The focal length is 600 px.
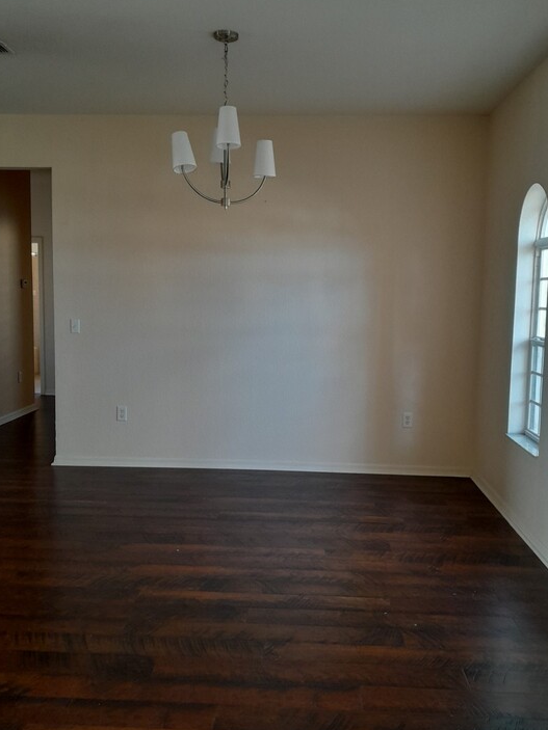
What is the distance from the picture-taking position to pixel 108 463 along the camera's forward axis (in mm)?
4960

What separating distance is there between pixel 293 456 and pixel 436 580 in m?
2.00

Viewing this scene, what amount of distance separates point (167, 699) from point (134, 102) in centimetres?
387

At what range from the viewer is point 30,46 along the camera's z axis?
3330 millimetres

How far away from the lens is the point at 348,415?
4819mm

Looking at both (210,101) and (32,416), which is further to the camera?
(32,416)

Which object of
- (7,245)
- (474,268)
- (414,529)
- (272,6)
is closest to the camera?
(272,6)

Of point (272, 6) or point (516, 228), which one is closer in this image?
point (272, 6)

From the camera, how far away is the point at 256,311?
481cm

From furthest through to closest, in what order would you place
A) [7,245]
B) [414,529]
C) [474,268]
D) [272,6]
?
[7,245]
[474,268]
[414,529]
[272,6]

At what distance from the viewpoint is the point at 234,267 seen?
479cm

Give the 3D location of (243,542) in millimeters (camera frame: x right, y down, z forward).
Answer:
(-173, 1023, 3444)

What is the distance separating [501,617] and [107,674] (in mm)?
1697

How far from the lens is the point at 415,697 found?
84.1 inches

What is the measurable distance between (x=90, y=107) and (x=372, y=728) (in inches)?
172

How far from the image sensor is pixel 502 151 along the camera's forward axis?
165 inches

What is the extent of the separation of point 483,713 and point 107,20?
3.45 meters

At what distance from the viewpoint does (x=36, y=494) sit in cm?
425

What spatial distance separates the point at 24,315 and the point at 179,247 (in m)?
3.13

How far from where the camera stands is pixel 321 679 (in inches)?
87.9

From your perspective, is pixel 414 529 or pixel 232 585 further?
pixel 414 529

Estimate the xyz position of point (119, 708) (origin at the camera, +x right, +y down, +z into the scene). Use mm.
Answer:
(-531, 1180, 2061)

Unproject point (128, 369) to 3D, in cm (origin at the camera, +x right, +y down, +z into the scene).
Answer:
(-119, 3, 490)
